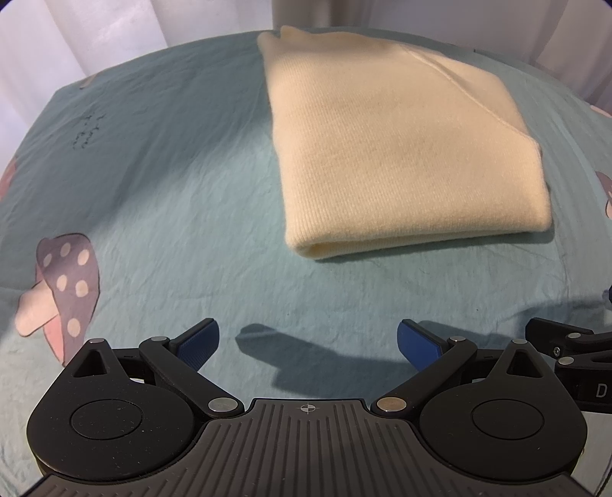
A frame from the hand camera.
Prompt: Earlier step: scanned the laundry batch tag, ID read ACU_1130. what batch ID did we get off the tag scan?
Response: The tag scan gave batch ID ACU_1130.

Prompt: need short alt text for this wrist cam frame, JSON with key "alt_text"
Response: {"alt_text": "Open black robot gripper facing a folded cream cloth on a blue-green printed sheet"}

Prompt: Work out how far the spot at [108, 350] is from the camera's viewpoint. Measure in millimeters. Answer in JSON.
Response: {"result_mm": 75}

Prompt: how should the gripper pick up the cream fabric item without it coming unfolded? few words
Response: pinch all layers, lift slowly

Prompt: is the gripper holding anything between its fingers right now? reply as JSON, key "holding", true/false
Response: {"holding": false}

